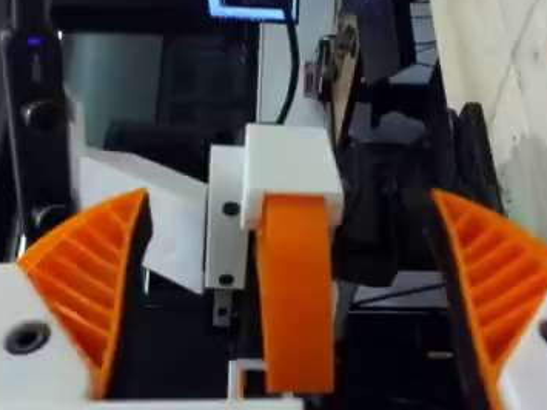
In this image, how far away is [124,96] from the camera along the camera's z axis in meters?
3.315

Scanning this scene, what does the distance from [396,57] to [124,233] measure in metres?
0.759

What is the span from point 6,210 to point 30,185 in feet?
9.302

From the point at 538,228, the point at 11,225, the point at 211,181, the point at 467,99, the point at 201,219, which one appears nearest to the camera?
the point at 211,181

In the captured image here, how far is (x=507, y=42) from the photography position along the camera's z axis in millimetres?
391

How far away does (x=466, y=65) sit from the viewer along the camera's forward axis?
0.480 metres

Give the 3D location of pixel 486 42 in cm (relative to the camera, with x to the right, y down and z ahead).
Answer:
(16.6, -12.7, 43.5)

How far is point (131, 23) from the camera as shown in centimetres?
316.6

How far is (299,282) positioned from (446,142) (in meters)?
0.373

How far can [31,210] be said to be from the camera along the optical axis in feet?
1.071

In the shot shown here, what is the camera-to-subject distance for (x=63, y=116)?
0.304 m

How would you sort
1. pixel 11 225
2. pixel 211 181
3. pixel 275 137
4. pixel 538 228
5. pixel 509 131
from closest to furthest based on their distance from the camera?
pixel 275 137, pixel 211 181, pixel 538 228, pixel 509 131, pixel 11 225

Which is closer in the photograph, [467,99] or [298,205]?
[298,205]

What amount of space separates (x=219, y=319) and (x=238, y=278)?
1.69 inches

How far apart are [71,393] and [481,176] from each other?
0.362 m

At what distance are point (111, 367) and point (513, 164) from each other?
13.26 inches

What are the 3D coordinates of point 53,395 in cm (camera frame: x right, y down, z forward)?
(-4.0, 3.5, 10.5)

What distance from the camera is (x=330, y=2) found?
8.761ft

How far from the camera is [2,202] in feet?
9.264

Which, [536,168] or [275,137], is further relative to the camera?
[536,168]

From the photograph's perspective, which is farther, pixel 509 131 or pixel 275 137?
pixel 509 131

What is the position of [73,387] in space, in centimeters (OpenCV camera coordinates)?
(-3.7, 3.4, 10.6)

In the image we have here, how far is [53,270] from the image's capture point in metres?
0.139
